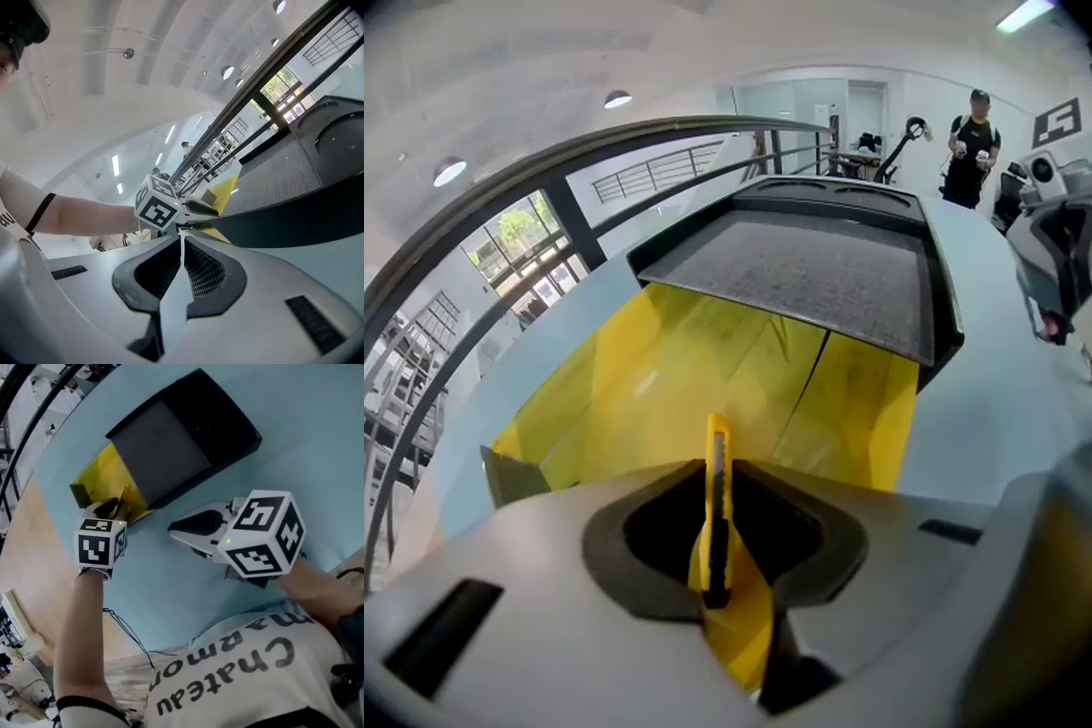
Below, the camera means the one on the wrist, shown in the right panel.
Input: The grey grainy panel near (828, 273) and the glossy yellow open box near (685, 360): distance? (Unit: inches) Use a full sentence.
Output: In the real scene, the grey grainy panel near (828, 273) and the glossy yellow open box near (685, 360) are separated by 4.6in, point to point.
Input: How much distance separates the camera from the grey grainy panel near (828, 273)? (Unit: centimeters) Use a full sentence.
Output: The distance from the camera to the grey grainy panel near (828, 273) is 11.1cm.
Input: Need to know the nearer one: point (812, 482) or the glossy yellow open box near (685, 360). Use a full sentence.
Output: In the comparison between point (812, 482) and the glossy yellow open box near (685, 360), the closer to the camera is point (812, 482).
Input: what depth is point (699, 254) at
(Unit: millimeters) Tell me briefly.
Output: The distance between the lens and point (699, 254) is 149mm.
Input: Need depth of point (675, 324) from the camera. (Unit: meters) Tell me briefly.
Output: The z-distance from the camera to point (675, 324) is 0.190m.
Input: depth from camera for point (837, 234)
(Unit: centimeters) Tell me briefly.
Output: The distance between the lens and point (837, 234) is 13.9cm.
